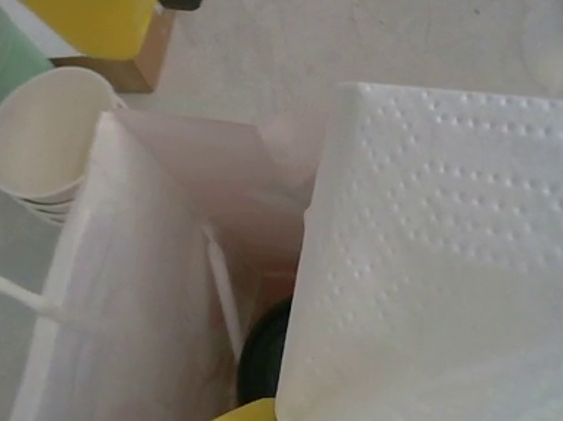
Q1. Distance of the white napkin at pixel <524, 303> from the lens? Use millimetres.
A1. 57 mm

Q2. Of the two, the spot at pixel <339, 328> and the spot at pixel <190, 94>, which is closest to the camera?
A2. the spot at pixel <339, 328>

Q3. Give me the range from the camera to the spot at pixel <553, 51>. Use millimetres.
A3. 469 mm

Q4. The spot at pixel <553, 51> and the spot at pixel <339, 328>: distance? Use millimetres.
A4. 481 mm

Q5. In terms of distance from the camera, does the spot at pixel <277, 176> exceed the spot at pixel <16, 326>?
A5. nope

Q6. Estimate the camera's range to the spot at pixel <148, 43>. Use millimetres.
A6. 521 mm

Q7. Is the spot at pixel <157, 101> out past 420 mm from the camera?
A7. yep

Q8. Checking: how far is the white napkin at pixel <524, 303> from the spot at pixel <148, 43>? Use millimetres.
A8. 512 mm

